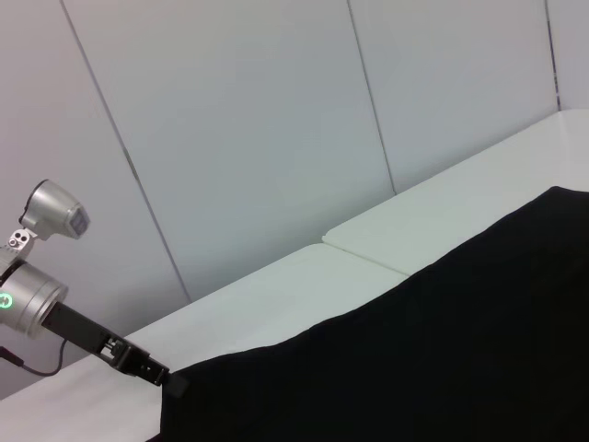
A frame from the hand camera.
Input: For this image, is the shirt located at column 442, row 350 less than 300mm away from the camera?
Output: No
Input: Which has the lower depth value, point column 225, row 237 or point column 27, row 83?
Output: Point column 27, row 83
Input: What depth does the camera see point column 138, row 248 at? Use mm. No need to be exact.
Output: 787mm
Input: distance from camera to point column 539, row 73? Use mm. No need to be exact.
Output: 1026mm
